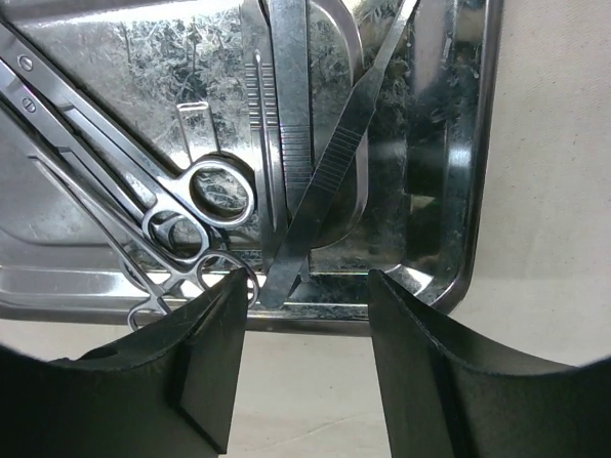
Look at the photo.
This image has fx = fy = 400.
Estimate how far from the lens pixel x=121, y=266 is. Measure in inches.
About 7.1 in
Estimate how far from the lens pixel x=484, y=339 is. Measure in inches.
About 3.3 in
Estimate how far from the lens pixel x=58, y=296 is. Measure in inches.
About 7.8 in
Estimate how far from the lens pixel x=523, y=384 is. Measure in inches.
About 1.8 in
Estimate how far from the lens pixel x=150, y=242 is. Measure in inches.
About 6.7 in
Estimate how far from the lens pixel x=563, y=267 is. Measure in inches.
About 5.7 in
